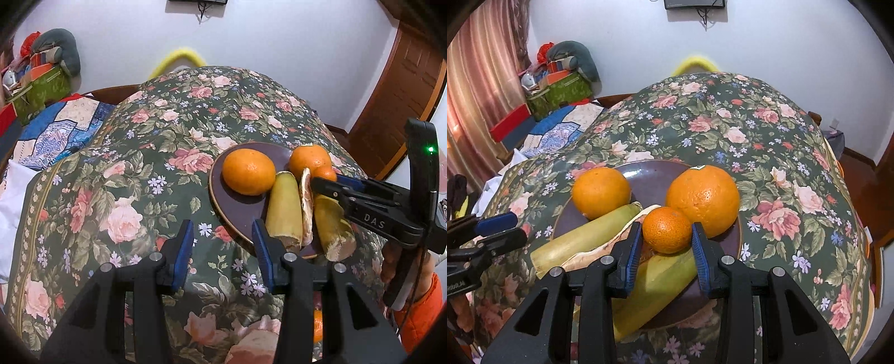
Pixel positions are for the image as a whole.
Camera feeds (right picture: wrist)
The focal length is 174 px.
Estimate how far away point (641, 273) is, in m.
0.102
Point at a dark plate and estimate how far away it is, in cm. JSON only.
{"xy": [652, 170], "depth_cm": 21.8}
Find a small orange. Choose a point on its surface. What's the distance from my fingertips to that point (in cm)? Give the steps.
Where the fingertips would meet: at (666, 233), depth ≈ 12.9 cm
Small orange: at (666, 230), depth ≈ 10.5 cm
Ahead = object depth - fingertip depth = 10.5 - 12.9 = -2.4 cm
Right of the fingertips ≈ 0.0 cm
Down from the fingertips ≈ -0.9 cm
Distance = √(ahead² + right² + down²) = √((-2.4)² + 0.0² + (-0.9)²) = 2.6 cm
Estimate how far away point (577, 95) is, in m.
1.250
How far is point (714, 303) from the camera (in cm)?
11.3
